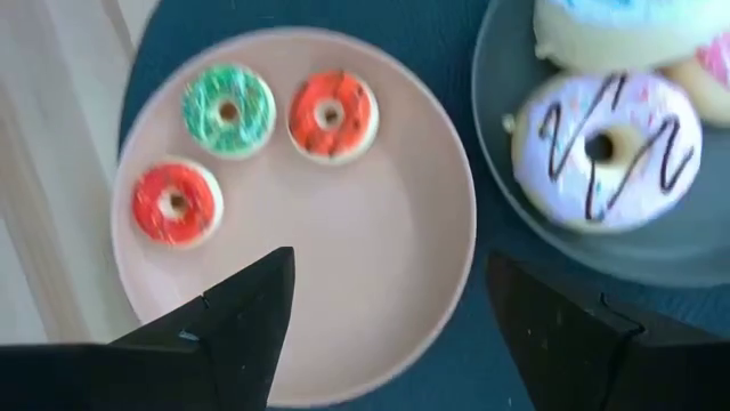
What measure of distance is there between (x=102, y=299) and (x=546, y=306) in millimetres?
257

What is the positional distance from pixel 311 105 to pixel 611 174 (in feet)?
0.49

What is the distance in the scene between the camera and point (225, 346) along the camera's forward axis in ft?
0.20

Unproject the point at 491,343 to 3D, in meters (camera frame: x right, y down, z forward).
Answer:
(0.071, 0.077, 0.207)

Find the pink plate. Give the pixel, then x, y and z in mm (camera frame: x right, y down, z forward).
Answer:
[376,240], at (7, 20, 210)

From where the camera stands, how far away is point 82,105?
0.768ft

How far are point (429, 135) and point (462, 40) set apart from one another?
63 mm

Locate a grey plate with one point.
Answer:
(684,246)

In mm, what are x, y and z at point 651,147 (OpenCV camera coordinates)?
(132, -27, 169)

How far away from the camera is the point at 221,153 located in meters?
0.20

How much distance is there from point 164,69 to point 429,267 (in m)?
0.20

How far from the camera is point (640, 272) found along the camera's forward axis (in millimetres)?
187

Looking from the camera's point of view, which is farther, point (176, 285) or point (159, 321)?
point (176, 285)

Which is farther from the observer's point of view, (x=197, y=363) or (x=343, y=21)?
(x=343, y=21)

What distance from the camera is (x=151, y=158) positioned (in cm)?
20.3

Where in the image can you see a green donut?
[228,109]

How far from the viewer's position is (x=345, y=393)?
0.617ft

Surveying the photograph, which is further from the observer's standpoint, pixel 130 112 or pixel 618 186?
pixel 130 112

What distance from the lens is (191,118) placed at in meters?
0.20

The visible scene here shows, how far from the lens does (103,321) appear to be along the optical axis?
0.23 meters
